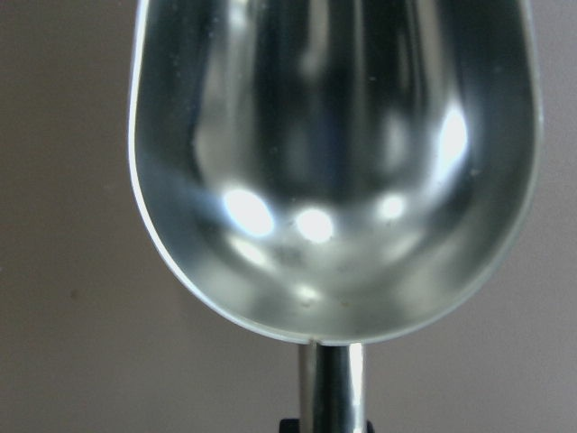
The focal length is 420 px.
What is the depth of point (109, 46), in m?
0.173
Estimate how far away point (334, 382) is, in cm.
9.9
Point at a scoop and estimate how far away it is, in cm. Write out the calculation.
Location: (334, 153)
Edge pixels: (142, 216), (522, 216)
Apparent span = 522 - 142 = 380 px
Physical span ≈ 11.1 cm
Distance = focal length * physical span / apparent span = 420 * 11.1 / 380 = 12.3 cm
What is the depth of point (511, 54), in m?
0.126
